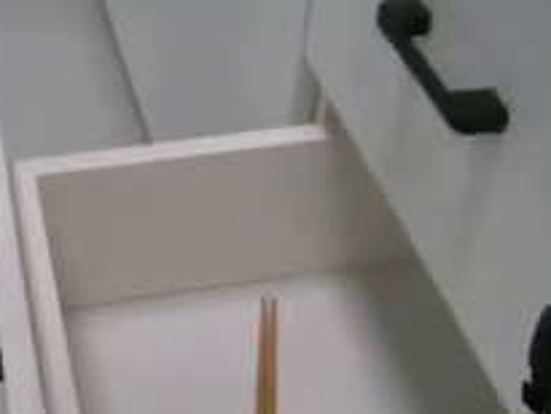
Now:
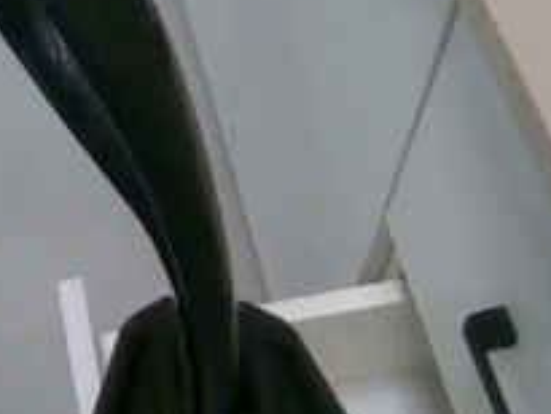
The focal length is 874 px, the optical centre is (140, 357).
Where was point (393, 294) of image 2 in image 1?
[321, 132]
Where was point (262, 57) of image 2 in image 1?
[192, 45]
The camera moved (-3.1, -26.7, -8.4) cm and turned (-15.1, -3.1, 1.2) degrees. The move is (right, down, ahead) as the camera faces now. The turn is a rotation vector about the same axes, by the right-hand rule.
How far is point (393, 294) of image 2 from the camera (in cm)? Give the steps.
Same point in image 1: (321, 132)
Lens distortion: small
Without the rotation = (321, 132) rotated by (15.1, 3.1, -1.2) degrees = (387, -149)
Disparity in y = -149 - 294 = -443 px
Pixels from centre = -149 - 357 = -506 px
Depth = (focal length * move down - pixels from centre * move ahead) / disparity = (874 * (-26.7) - (-506) * (-8.4)) / (-443) = (-23335.8 - 4250.4) / (-443) = -27586.2 / (-443) = 62.3 cm
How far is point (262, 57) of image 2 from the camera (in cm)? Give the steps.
Same point in image 1: (192, 45)
Lens distortion: small
Without the rotation = (192, 45) rotated by (15.1, 3.1, -1.2) degrees = (241, -254)
Disparity in y = -254 - 57 = -311 px
Pixels from centre = -254 - 357 = -611 px
Depth = (focal length * move down - pixels from centre * move ahead) / disparity = (874 * (-26.7) - (-611) * (-8.4)) / (-311) = (-23335.8 - 5132.4) / (-311) = -28468.2 / (-311) = 91.5 cm
